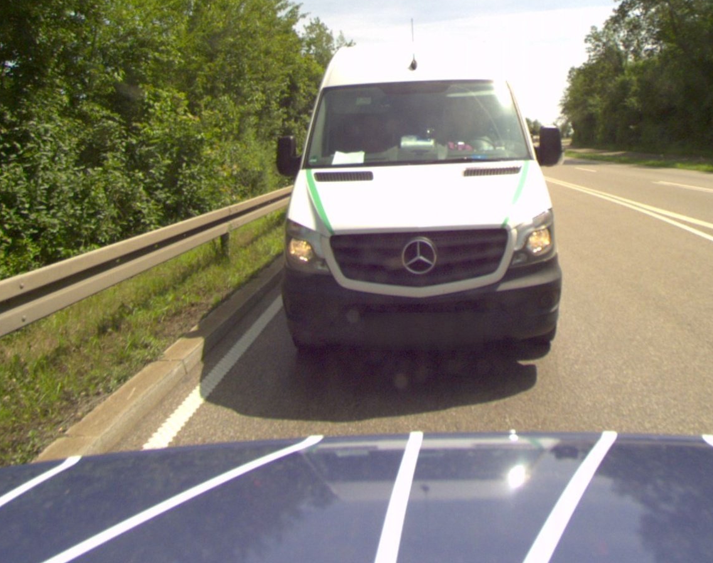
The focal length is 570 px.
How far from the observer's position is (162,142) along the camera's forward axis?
10689 millimetres

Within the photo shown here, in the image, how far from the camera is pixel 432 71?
15.7 ft

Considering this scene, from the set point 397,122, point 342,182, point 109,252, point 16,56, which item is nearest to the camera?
point 342,182

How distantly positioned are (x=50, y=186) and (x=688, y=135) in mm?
50131

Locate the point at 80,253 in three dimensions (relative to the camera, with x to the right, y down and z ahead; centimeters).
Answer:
(-362, -46, 819)

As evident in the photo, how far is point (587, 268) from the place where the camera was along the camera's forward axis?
7101mm

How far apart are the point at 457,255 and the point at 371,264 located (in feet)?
1.76

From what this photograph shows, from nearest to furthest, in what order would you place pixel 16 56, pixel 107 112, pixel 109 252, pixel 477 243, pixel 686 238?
pixel 477 243 < pixel 16 56 < pixel 686 238 < pixel 109 252 < pixel 107 112

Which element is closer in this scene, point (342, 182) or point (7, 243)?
point (342, 182)

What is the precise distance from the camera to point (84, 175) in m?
9.62

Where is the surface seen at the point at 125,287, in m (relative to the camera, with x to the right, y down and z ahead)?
(-1.81, -0.01, 4.93)

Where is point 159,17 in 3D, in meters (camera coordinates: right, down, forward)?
(-3.73, -5.02, 10.49)

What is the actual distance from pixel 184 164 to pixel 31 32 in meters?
3.40

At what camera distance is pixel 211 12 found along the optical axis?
11.4 m

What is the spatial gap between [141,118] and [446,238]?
28.8ft

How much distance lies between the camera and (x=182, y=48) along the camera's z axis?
470 inches

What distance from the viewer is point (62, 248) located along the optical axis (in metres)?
7.85

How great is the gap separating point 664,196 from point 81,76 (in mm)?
13896

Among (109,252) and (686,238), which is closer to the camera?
(686,238)

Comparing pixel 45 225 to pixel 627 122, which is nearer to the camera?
pixel 45 225

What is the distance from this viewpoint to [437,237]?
3.50 meters

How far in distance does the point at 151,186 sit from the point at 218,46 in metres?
6.80

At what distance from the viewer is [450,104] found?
462 cm
